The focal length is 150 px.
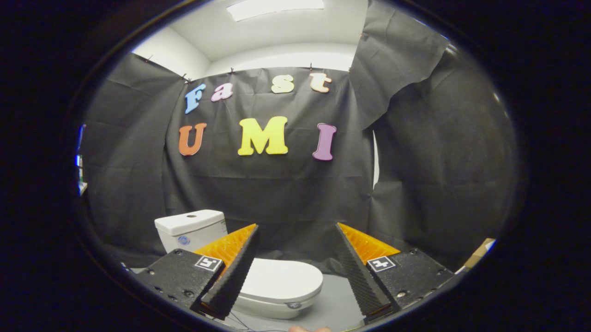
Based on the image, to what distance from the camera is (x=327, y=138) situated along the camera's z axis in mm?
1067

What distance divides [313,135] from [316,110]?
24.7 centimetres

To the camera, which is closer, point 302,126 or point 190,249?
point 190,249

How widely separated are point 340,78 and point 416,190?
4.089ft

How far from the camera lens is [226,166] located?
1.063 metres

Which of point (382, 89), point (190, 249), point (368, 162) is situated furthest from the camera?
point (368, 162)

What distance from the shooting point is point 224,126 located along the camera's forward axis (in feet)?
3.516

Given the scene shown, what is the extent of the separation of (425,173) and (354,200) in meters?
0.583

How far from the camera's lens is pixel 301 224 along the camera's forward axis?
1.070 metres

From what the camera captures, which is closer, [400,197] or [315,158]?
[400,197]

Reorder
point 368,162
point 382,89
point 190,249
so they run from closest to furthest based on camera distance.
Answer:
point 190,249 → point 382,89 → point 368,162

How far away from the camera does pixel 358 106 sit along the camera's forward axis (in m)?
1.022

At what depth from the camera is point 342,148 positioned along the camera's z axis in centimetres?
105.8

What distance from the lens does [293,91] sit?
3.634 feet

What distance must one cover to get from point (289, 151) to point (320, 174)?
29.0 cm

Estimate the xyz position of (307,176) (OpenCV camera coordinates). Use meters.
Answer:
(0.058, 0.075, 1.078)

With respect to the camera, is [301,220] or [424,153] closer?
[424,153]

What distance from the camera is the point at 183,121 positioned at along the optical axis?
106.6 centimetres

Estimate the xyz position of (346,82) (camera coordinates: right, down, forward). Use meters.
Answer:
(0.432, -0.894, 1.096)

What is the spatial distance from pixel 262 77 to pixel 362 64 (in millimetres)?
893

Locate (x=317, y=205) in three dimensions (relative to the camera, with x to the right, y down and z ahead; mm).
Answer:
(135, 325, 1069)

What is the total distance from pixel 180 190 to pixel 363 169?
5.100ft

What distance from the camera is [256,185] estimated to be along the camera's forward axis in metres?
1.079
